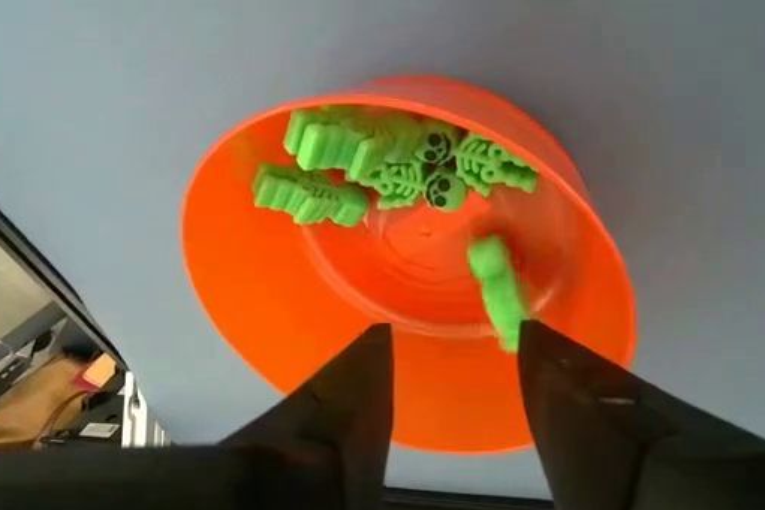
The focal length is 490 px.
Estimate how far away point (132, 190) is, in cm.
19.1
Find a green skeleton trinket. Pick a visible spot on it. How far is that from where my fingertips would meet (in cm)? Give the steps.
Where the fingertips would meet: at (452, 351), depth ≈ 10.9 cm
Green skeleton trinket: at (497, 292), depth ≈ 14.8 cm
Forward = object depth - fingertip depth = 14.8 - 10.9 = 3.9 cm
Right of the fingertips ≈ 1.8 cm
Down from the fingertips ≈ -1.1 cm
Distance = √(forward² + right² + down²) = √(3.9² + 1.8² + (-1.1)²) = 4.4 cm
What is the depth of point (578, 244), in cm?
13.8
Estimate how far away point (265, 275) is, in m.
0.160
